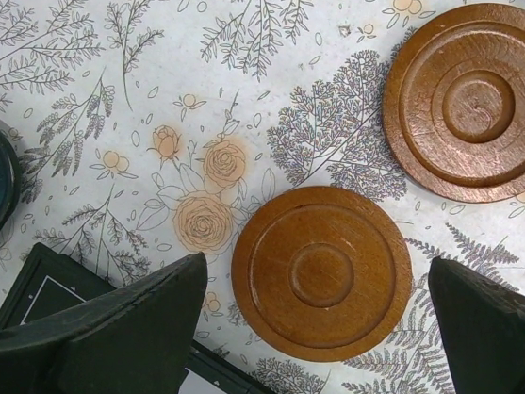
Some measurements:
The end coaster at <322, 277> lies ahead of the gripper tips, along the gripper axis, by 0.051 meters.
